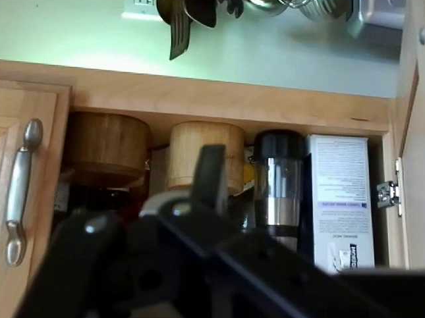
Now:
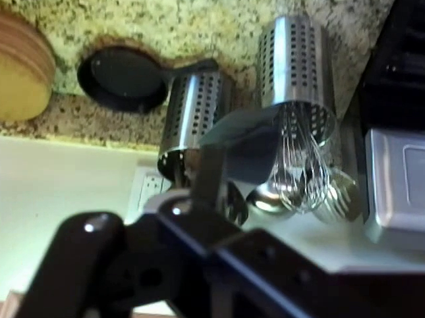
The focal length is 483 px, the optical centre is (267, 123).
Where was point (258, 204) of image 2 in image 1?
[252, 0]
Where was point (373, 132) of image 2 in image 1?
out of view
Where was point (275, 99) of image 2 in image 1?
out of view
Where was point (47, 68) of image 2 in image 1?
out of view
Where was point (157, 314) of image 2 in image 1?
[183, 79]
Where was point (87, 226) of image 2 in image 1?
on the gripper
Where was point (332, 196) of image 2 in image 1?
out of view
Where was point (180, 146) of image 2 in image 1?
out of view
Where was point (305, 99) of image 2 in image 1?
out of view
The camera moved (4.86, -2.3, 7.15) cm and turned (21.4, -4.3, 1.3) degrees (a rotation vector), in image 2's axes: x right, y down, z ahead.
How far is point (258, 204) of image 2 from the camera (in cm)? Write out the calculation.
In image 1: (252, 0)
Lens distortion: small
Without the rotation = (252, 0) rotated by (-21.4, 4.3, -1.3) degrees = (288, 183)
Parallax in x = 288 - 258 = 30 px
Pixels from centre = 288 - 267 = 21 px
Depth = (focal length · move right - pixels from centre · move ahead) / parallax = (483 · 4.86 - 21 · 7.15) / 30 = (2347.38 - 150.15) / 30 = 2197.23 / 30 = 73.2 cm
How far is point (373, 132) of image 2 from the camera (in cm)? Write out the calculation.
In image 1: out of view, so can't triangulate
Estimated depth ≈ 80.4 cm
